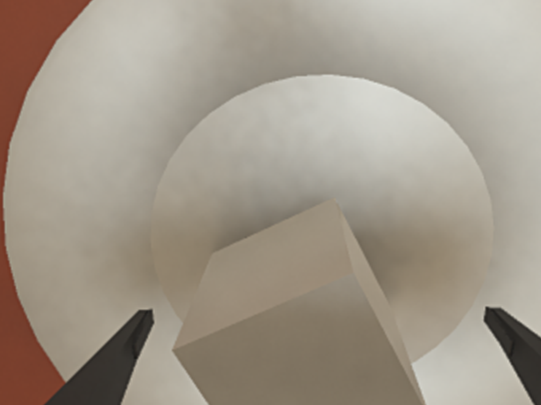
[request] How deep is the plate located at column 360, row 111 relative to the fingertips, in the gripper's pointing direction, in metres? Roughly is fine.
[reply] Estimated 0.03 metres.
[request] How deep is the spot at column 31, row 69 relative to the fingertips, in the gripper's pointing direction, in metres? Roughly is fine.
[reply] Estimated 0.04 metres.
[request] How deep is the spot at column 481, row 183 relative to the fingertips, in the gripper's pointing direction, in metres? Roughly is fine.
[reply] Estimated 0.03 metres.
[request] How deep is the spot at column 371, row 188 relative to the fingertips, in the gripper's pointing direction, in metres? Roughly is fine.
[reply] Estimated 0.03 metres.
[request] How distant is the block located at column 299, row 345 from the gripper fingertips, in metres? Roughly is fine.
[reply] It's 0.02 metres.
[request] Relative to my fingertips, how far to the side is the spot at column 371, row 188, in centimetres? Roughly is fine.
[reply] Estimate: 2 centimetres to the right.
